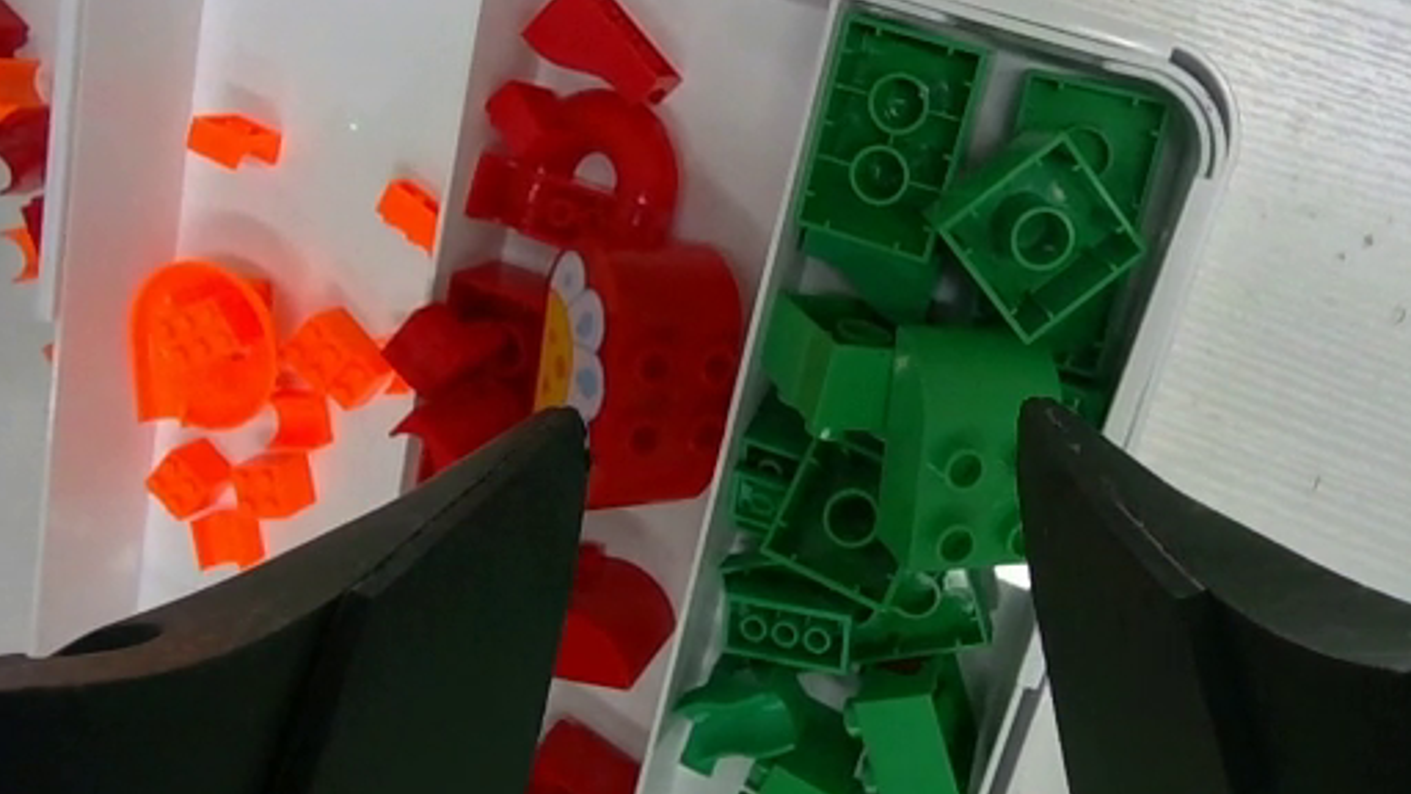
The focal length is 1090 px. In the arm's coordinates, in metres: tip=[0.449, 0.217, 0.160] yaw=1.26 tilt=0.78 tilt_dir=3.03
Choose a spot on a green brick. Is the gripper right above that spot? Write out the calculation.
Green brick: pixel (828, 345)
Going straight down, the gripper lands at: (891, 333)
Offset right in the picture ≈ -0.013 m
Offset up in the picture ≈ -0.002 m
Picture right, in the arm's axes = (cos(yaw), sin(yaw)) = (cos(1.26), sin(1.26)) = (0.306, 0.952)
Picture up, in the arm's axes = (-sin(yaw), cos(yaw)) = (-0.952, 0.306)
Move = offset right × picture right + offset up × picture up = -0.013 × (0.306, 0.952) + (-0.002) × (-0.952, 0.306) = (-0.002, -0.013) m
New position = tip + move = (0.449, 0.217) + (-0.002, -0.013) = (0.447, 0.204) m
Length of the move = √((-0.002)² + (-0.013)²) = 0.013 m
Lined up (within 0.02 m)? 0.013 < 0.02, so yes
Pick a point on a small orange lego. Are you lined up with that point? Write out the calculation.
Small orange lego: pixel (230, 139)
Going straight down, the gripper lands at: (891, 333)
Offset right in the picture ≈ -0.179 m
Offset up in the picture ≈ 0.044 m
Picture right, in the arm's axes = (cos(yaw), sin(yaw)) = (cos(1.26), sin(1.26)) = (0.306, 0.952)
Picture up, in the arm's axes = (-sin(yaw), cos(yaw)) = (-0.952, 0.306)
Move = offset right × picture right + offset up × picture up = -0.179 × (0.306, 0.952) + 0.044 × (-0.952, 0.306) = (-0.097, -0.157) m
New position = tip + move = (0.449, 0.217) + (-0.097, -0.157) = (0.352, 0.060) m
Length of the move = √((-0.097)² + (-0.157)²) = 0.185 m
Lined up (within 0.02 m)? 0.185 ≥ 0.02, so no
